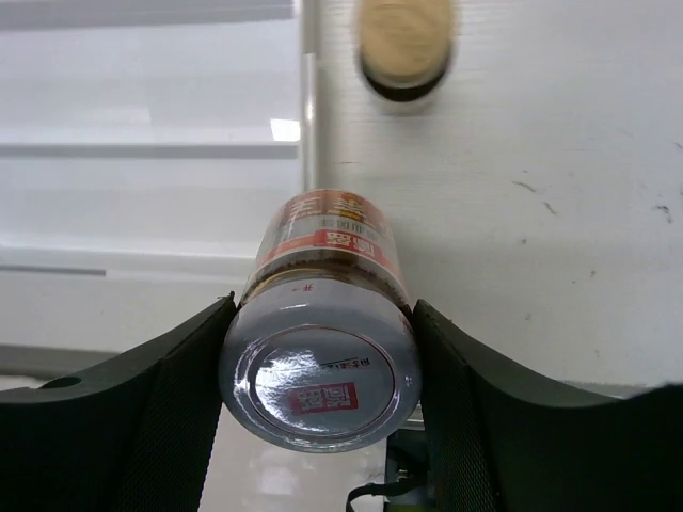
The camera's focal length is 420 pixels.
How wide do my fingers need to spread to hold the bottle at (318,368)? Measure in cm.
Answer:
Roughly 5.6 cm
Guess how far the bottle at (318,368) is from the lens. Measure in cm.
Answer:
Roughly 11.7 cm
